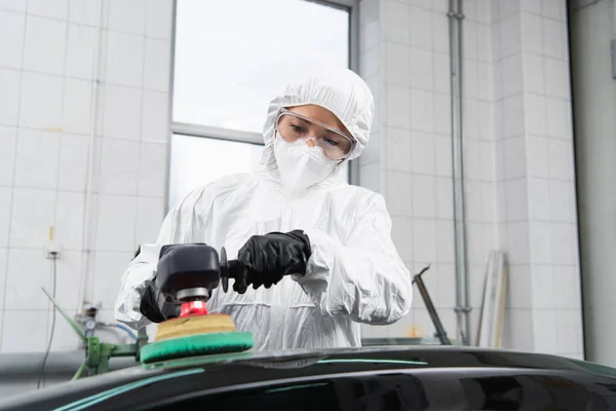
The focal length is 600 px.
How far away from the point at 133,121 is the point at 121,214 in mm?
394

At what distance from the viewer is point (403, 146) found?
3.12 m

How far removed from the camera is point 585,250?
3344 mm

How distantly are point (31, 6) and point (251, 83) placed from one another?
103 centimetres

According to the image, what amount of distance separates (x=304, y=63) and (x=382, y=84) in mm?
426

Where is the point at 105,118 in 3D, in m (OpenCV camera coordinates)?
(-0.83, -0.36, 2.45)

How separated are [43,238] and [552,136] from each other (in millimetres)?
2612

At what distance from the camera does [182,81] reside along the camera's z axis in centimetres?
281

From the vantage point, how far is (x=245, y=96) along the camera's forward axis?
295cm

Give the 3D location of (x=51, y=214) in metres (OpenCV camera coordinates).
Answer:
(-0.99, 0.03, 2.31)

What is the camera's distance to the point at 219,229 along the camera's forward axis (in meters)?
1.21

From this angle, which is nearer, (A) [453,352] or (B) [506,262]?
(A) [453,352]

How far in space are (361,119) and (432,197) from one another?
6.68 feet

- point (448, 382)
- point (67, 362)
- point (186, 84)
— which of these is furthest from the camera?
point (186, 84)

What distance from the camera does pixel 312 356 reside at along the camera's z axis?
1.58 feet

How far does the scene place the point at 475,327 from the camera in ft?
10.5

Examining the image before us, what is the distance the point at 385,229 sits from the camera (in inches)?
46.3

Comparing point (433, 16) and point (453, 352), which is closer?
point (453, 352)

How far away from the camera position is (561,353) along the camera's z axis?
124 inches

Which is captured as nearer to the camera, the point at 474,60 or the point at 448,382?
the point at 448,382

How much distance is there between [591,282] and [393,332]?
3.94 ft

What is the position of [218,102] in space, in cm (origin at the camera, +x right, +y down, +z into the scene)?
(-43, -50, 288)

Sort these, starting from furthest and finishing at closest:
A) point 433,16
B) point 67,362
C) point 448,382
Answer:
point 433,16
point 67,362
point 448,382
